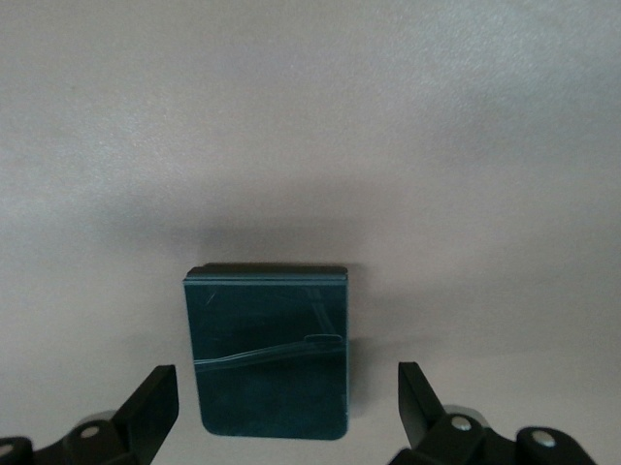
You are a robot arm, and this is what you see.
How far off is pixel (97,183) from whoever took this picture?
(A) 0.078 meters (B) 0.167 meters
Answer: B
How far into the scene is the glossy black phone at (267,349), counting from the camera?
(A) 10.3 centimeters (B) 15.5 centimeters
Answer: B
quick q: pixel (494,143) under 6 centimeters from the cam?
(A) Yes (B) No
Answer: B
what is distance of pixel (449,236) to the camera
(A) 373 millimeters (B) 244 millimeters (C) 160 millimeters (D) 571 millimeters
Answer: C
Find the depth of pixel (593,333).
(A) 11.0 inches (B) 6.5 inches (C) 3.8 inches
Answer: B
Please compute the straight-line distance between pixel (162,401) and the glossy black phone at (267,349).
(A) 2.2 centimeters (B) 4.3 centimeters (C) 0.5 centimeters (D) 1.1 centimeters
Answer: B
